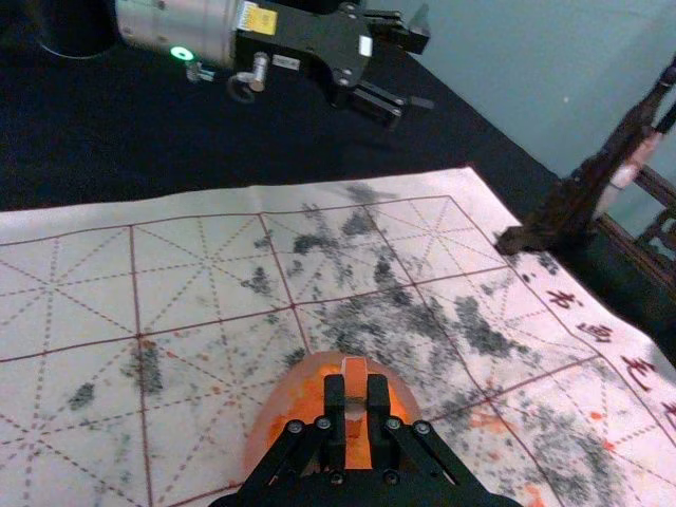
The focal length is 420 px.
The surface at 227,239 appears at a camera distance of 324 mm.
The z-distance from the camera to the small block at 355,372 is 155 mm.
Between the dish at 261,432 and the surface at 45,27, the one that comes first in depth is the dish at 261,432.
The camera sees the surface at 646,126 at a depth of 290 mm.
The depth of the surface at 27,265 minus the depth of the surface at 66,469 comes out to 79 mm.
Between the surface at 227,239 and the surface at 646,126, the distance is 315 mm.
As the crow flies, the small block at 355,372 to the dish at 261,432 is 87 mm.
The distance from the camera to the surface at 344,136 is 471 mm.
